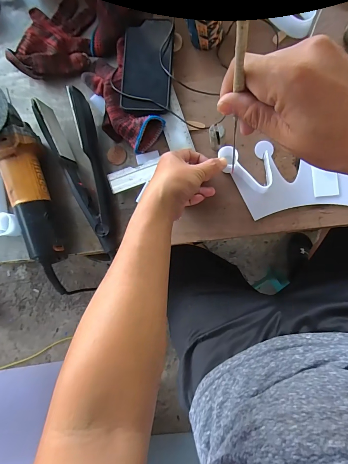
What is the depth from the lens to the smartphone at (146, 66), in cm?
47.4
